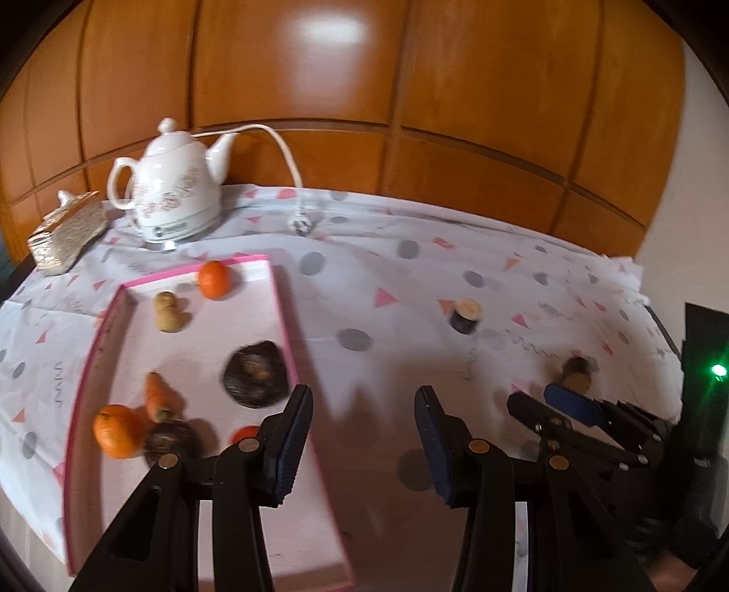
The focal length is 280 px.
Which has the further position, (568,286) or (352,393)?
(568,286)

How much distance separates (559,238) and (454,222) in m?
0.273

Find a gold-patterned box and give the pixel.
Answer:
(68, 232)

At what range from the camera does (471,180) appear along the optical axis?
444 millimetres

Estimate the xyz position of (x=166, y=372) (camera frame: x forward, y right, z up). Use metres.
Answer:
(0.190, -0.163, -0.046)

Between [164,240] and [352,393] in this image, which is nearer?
[352,393]

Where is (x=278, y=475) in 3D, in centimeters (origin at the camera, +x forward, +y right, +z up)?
(6.9, -2.4, -4.6)

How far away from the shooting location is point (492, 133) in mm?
377

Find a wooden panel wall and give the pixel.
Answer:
(409, 91)

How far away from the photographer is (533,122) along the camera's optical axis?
345mm

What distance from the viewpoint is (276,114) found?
0.368 meters

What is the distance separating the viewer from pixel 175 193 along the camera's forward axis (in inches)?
11.49

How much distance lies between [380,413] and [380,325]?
0.092 metres

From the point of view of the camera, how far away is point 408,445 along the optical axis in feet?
0.586

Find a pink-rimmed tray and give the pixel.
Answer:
(282,314)

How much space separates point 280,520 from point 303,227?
356mm

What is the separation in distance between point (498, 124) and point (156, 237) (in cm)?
59.0

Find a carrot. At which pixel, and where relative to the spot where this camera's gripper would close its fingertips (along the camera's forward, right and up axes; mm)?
(156, 396), offset (24, -146, -22)

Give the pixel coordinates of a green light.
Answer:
(718, 369)

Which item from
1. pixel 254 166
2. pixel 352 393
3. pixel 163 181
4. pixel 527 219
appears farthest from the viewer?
pixel 527 219

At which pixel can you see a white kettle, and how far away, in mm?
(176, 191), 291 mm

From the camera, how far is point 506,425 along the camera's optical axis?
0.649 ft

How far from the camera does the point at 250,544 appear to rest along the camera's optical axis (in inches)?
1.61
